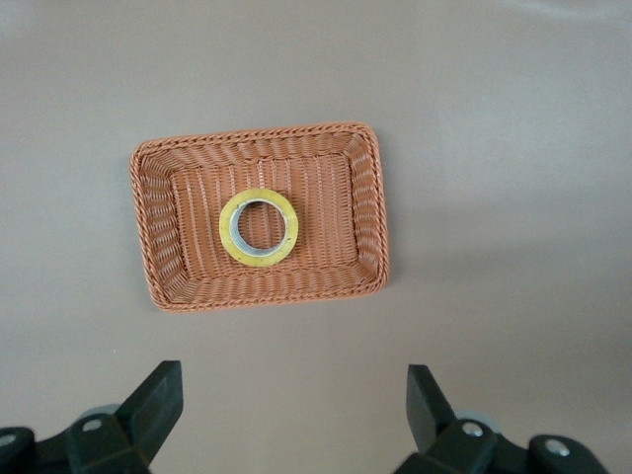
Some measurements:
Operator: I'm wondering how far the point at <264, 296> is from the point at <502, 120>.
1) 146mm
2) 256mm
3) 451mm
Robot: 3)
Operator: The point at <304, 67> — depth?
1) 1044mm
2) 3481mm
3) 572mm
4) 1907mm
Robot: 3)
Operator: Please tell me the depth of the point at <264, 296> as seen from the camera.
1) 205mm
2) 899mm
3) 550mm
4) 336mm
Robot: 3)
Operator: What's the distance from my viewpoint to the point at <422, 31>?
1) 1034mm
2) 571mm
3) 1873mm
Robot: 2)
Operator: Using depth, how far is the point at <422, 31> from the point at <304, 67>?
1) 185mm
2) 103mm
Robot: 1)
